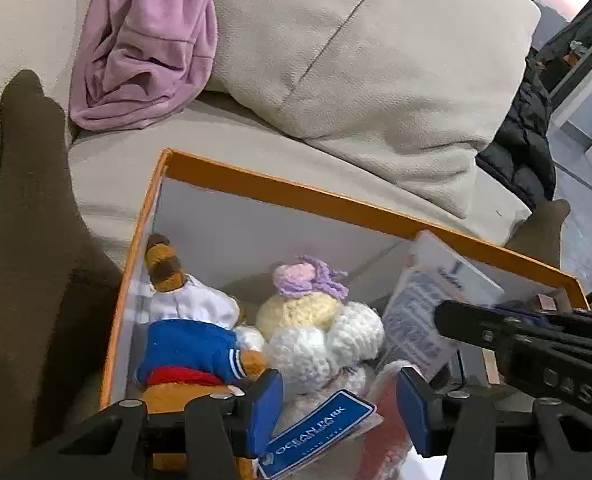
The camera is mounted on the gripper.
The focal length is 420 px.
Operator: Is point (x=394, y=39) further back in the scene than point (x=77, y=340)? Return a boolean.
Robot: True
Operator: How far is point (x=339, y=226) from me, looking through this camera?
Robot: 215 millimeters
Operator: Compare the depth of point (x=256, y=10) and point (x=483, y=341). Which is farther?
Robot: Point (x=256, y=10)
Operator: please estimate depth for point (x=277, y=124)
Robot: 390 millimeters
Operator: How far is it from point (x=394, y=39) over to point (x=277, y=124)?
Robot: 149 millimeters
Operator: Point (x=291, y=433): less than 400 millimeters from camera? Return a boolean.
Robot: True
Operator: How far is point (x=77, y=340) located from point (x=256, y=10)?
Robot: 318 millimeters
